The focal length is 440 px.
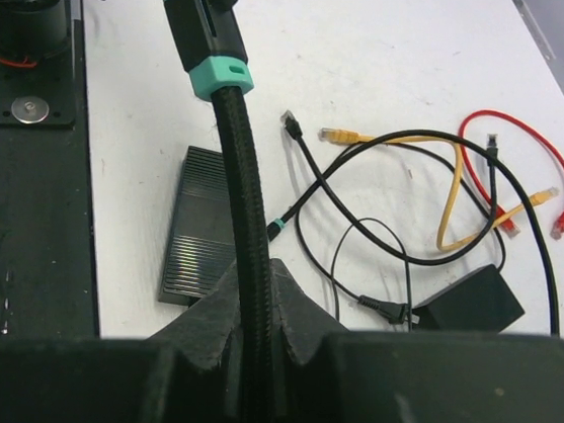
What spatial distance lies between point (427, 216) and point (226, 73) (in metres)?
0.457

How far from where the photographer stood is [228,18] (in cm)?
8.0

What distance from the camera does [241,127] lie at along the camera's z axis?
80 mm

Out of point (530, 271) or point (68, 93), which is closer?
point (68, 93)

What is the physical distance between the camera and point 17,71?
15.43 inches

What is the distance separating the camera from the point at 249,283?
83 mm

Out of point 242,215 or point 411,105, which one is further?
point 411,105

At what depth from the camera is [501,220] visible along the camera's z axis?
0.522 m

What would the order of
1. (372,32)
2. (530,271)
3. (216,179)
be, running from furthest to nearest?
(372,32) → (530,271) → (216,179)

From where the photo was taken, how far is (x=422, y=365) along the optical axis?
1.28 inches

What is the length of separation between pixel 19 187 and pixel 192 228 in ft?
0.481

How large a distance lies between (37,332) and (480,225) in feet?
1.528

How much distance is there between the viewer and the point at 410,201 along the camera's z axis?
0.498m

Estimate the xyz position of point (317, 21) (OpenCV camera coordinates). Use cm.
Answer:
(4.6, -24.9, 57.6)

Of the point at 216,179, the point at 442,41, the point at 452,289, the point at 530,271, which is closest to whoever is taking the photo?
the point at 216,179

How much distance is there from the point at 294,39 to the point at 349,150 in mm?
163

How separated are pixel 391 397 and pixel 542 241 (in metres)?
0.591

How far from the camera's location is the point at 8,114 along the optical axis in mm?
372

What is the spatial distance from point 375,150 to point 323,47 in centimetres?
15.6

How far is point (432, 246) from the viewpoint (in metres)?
0.483

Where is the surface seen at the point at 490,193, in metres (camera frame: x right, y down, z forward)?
(0.256, -0.022, 0.547)

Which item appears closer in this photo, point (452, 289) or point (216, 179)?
point (216, 179)

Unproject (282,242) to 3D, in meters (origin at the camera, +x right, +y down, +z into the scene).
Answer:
(0.000, 0.029, 0.420)
